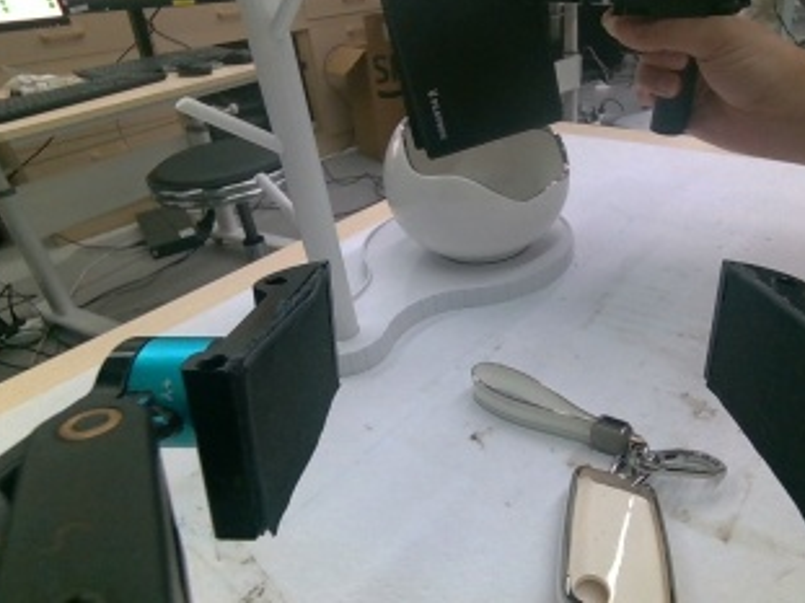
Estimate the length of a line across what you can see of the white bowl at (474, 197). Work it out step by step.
Real size ≈ 12.2 cm
Edges: (385, 189), (564, 196)
Apparent size = sqrt((564 - 385)^2 + (196 - 189)^2) = 179 px
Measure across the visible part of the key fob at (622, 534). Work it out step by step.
Real size ≈ 3.8 cm
Edges: (565, 534), (663, 534)
Apparent size = 663 - 565 = 98 px
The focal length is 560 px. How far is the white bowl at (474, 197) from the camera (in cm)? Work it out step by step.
Depth = focal length * real size / apparent size = 560 * 12.2 / 179 = 38.2 cm
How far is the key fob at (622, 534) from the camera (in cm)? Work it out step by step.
Depth = focal length * real size / apparent size = 560 * 3.8 / 98 = 21.7 cm
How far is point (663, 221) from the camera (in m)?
0.482
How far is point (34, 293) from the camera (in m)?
1.719
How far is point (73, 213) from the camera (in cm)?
158.6
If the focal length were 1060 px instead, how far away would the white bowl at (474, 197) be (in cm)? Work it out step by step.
Depth = focal length * real size / apparent size = 1060 * 12.2 / 179 = 72.2 cm
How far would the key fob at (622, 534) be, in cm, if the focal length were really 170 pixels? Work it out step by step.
Depth = focal length * real size / apparent size = 170 * 3.8 / 98 = 6.6 cm
